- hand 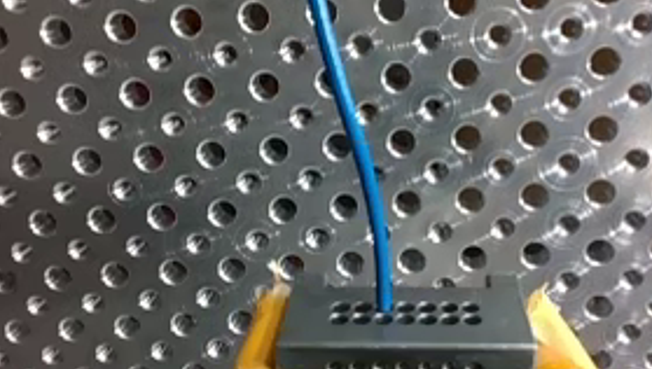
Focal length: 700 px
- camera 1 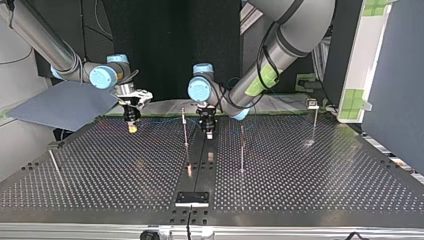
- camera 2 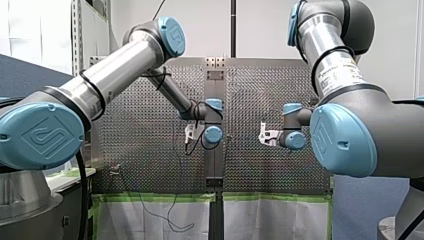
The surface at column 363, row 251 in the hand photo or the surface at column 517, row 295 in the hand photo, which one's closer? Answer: The surface at column 517, row 295 in the hand photo
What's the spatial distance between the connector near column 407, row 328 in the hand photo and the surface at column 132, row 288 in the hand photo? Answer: 14.9 cm
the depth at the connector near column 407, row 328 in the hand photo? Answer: 12.1 cm
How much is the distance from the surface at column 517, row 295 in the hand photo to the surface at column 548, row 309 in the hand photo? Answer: 1.0 cm
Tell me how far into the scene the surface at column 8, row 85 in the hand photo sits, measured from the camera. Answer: 23.0 cm
